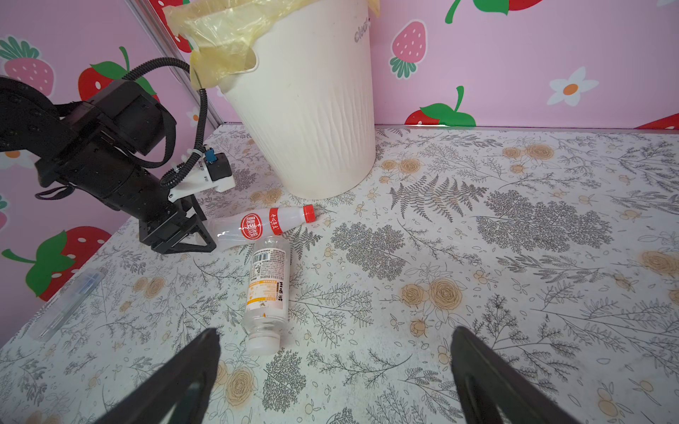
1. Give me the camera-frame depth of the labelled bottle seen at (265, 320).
29.2 centimeters
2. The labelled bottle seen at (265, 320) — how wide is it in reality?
5.4 centimeters
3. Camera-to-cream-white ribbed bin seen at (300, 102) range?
31.5 centimeters
